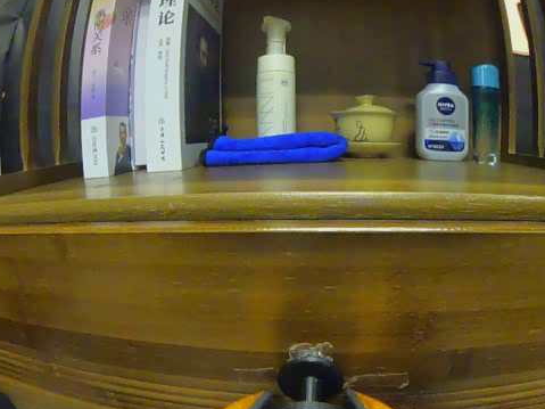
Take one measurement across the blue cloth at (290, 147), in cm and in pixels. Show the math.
Actual size ≈ 13.5 cm
Endpoints: (207, 151), (347, 145)
Size in the image = √((347 − 207)² + (151 − 145)²) = 140 px
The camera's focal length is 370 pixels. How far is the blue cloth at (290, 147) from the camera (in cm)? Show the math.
Distance = focal length × actual size ÷ size in the image = 370 × 13.5 ÷ 140 = 35.7 cm
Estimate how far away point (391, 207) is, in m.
0.175
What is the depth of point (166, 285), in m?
0.146
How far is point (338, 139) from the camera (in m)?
0.347
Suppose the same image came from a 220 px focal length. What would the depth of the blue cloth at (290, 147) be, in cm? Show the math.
Distance = focal length × actual size ÷ size in the image = 220 × 13.5 ÷ 140 = 21.2 cm
